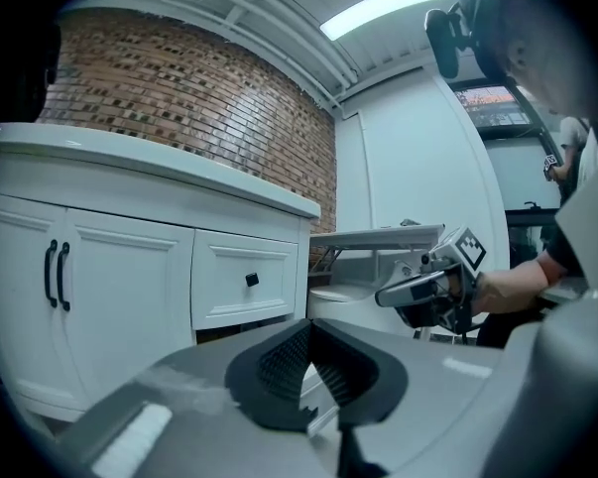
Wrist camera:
### Quick one: depth of the point at (344, 169)?
A. 1382 millimeters B. 3883 millimeters C. 6510 millimeters D. 2317 millimeters
A

### camera to the point at (219, 124) distance pls
A. 706 millimeters B. 2942 millimeters C. 1136 millimeters D. 1828 millimeters
A

### What's the range from the camera to the point at (368, 278)?
A. 228 millimeters B. 495 millimeters C. 1074 millimeters
C

### Is the point at (227, 226) nearer to the camera than the point at (359, 259), or the other way round?
A. the point at (359, 259) B. the point at (227, 226)
B

### Quick one: depth of the point at (358, 163)?
A. 896 millimeters B. 1282 millimeters
B

### How far into the scene is the point at (299, 354), counting from the camera?
A. 80 millimeters B. 53 millimeters
A

### Say how far the point at (299, 354) is from the point at (227, 226).
A. 84 millimeters B. 164 millimeters C. 43 millimeters D. 320 millimeters
D

### Distance of the point at (344, 169) relative to the point at (358, 163)?
A. 151 millimeters B. 73 millimeters
A

